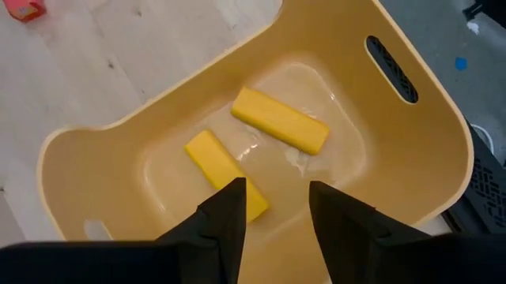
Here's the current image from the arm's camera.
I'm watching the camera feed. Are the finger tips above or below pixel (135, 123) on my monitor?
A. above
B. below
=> B
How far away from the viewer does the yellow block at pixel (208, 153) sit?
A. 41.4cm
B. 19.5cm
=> B
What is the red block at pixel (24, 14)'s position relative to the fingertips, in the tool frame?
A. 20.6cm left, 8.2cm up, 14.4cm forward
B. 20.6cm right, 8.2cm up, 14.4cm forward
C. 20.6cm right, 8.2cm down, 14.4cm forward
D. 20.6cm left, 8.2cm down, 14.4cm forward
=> A
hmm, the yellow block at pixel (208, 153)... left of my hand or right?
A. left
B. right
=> A
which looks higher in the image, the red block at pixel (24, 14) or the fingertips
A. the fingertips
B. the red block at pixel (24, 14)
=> B
